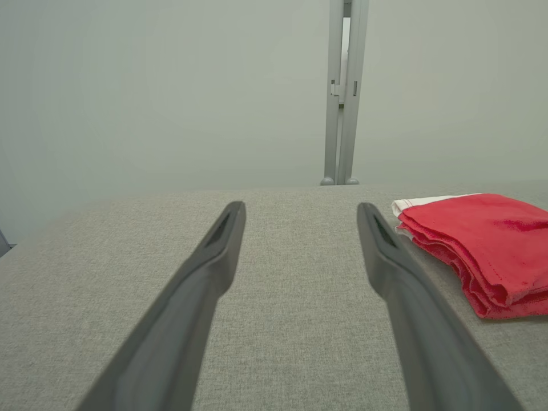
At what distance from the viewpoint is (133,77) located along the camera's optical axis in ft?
2.19

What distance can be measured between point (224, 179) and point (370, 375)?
0.67 metres

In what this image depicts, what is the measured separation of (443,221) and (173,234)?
0.31 m

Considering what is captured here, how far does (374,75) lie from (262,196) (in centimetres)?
44.9

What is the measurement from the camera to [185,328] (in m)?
0.06

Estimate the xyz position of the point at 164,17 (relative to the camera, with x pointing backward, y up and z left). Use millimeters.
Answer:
(-604, 415, 240)

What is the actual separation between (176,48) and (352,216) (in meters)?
0.57

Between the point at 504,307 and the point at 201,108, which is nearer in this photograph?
the point at 504,307

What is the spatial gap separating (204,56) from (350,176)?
485mm

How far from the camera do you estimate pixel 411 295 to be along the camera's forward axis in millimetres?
70

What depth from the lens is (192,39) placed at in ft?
2.05

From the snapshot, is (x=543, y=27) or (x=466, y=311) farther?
(x=543, y=27)

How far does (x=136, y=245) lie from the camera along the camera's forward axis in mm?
345

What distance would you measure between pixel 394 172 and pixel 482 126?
261 millimetres

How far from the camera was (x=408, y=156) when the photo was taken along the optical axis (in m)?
0.75

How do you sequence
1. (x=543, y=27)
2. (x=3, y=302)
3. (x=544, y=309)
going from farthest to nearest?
1. (x=543, y=27)
2. (x=3, y=302)
3. (x=544, y=309)

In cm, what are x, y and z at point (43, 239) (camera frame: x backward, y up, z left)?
(-38.9, -4.6, 31.2)

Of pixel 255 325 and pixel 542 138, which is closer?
pixel 255 325

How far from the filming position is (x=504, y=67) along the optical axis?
631mm

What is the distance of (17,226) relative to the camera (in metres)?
0.88

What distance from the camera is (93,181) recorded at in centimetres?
80.4

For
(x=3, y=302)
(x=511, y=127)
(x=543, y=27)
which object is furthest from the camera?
(x=511, y=127)

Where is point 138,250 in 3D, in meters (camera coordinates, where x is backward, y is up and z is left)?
(-0.334, -0.053, 0.157)
